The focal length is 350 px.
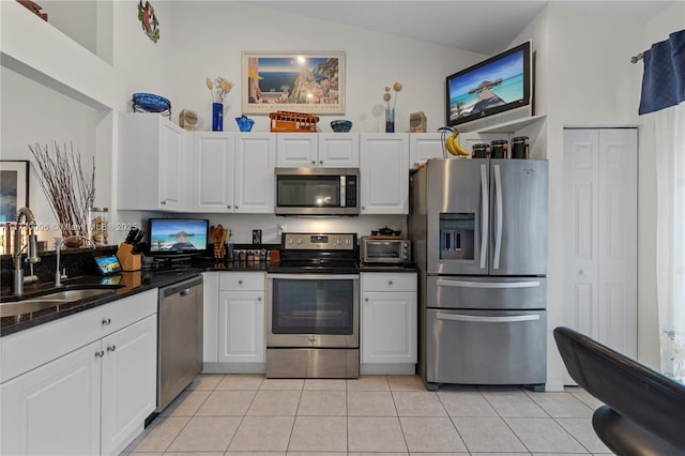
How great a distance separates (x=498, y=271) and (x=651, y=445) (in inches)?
65.4

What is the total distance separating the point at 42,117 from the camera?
270 cm

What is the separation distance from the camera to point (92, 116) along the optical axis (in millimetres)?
2785

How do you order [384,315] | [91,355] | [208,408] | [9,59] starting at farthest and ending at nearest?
[384,315] → [208,408] → [9,59] → [91,355]

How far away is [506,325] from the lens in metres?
2.74

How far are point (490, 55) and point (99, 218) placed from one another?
3.89 metres

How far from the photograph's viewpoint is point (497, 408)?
8.27 feet

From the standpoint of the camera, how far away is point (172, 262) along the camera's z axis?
128 inches

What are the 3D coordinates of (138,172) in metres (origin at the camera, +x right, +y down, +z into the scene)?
(-1.63, -0.44, 2.84)

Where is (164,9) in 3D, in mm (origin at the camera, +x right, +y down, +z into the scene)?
(-1745, -2143, 3473)

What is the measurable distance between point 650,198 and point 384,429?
2.58 meters

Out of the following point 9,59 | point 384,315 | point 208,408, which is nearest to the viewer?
point 9,59

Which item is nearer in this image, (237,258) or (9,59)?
(9,59)

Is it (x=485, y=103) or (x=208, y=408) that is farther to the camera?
(x=485, y=103)

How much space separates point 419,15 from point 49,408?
3.72 m

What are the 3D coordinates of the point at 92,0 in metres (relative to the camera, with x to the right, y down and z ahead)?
(-1.89, -1.72, 2.68)

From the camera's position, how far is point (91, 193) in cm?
276

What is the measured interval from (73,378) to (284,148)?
2.36 meters

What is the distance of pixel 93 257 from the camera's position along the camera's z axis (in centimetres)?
255

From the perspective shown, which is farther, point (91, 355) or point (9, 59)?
point (9, 59)

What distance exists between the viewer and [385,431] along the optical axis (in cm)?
221

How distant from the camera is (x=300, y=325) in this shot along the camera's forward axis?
3004 millimetres

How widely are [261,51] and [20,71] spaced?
81.0 inches
